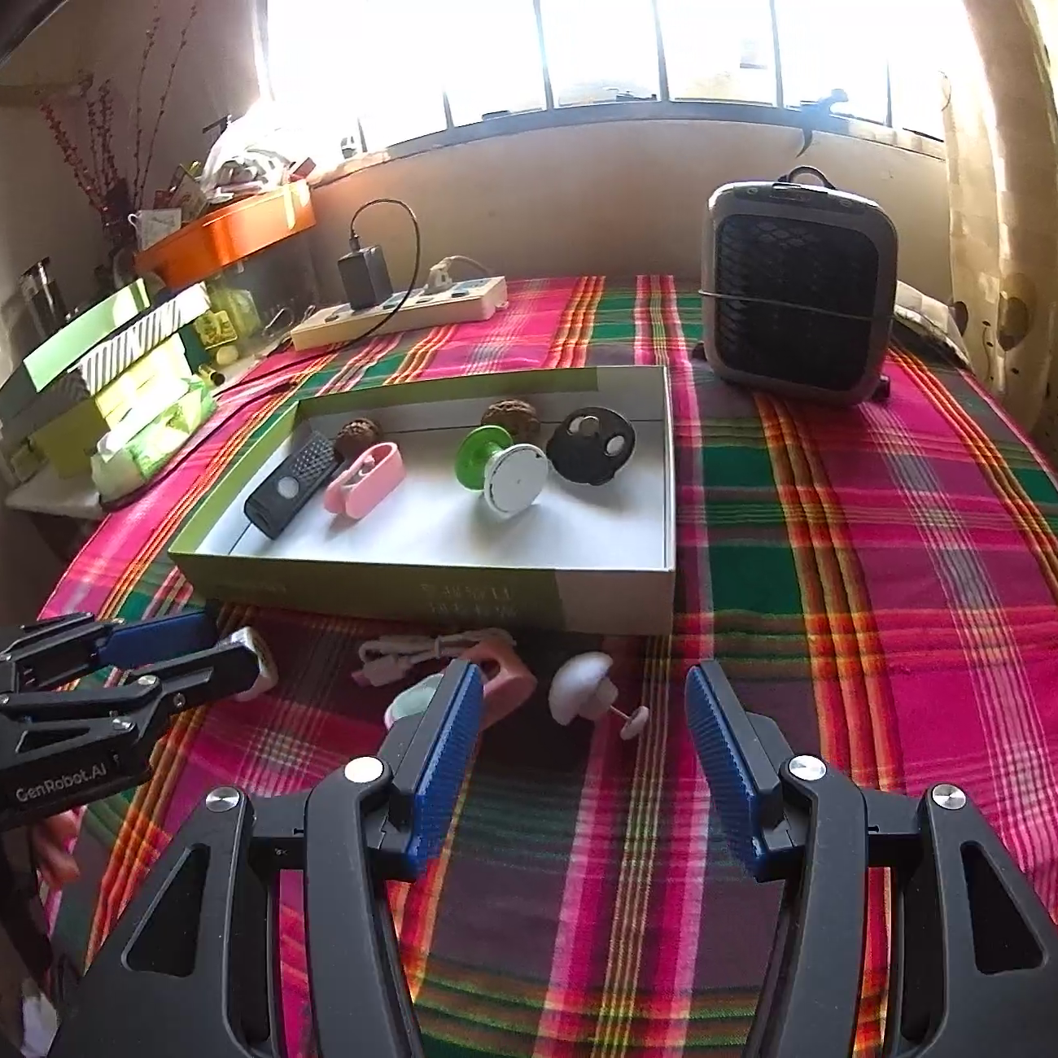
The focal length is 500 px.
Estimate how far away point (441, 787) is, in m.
0.082
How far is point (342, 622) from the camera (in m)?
0.196
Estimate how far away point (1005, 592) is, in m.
0.165
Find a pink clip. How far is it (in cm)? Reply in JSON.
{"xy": [373, 475], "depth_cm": 24.2}
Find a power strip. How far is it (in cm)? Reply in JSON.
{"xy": [472, 299], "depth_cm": 43.0}
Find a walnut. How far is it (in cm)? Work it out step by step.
Pixel: (518, 417)
Edges: (490, 406), (538, 431)
Span in pixels = sqrt((538 - 490)**2 + (431 - 406)**2) = 54 px
Physical span ~ 2.8 cm
Distance from the camera = focal length * physical span / span in pixels = 500 * 2.8 / 54 = 25.9 cm
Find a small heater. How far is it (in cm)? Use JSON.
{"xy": [797, 262], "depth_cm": 22.2}
